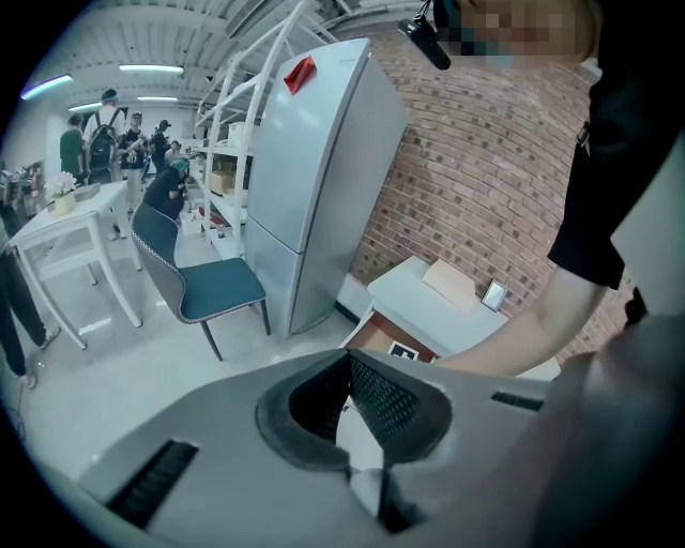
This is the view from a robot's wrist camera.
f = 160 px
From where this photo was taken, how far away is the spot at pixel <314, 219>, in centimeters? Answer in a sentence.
Seen from the camera, the spot at pixel <314, 219> lies at a depth of 60.9 centimeters.
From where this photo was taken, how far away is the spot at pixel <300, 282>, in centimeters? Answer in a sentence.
Seen from the camera, the spot at pixel <300, 282> lies at a depth of 76.4 centimeters.
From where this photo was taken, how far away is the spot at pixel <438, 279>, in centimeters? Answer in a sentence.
Seen from the camera, the spot at pixel <438, 279> lies at a depth of 65.6 centimeters.
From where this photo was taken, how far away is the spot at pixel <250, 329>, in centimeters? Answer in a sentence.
Seen from the camera, the spot at pixel <250, 329> lies at a depth of 92.9 centimeters.
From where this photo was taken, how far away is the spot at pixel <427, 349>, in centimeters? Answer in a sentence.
Seen from the camera, the spot at pixel <427, 349> lies at a depth of 53.5 centimeters.
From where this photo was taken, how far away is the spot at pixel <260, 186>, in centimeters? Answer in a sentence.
Seen from the camera, the spot at pixel <260, 186> lies at a depth of 66.9 centimeters.
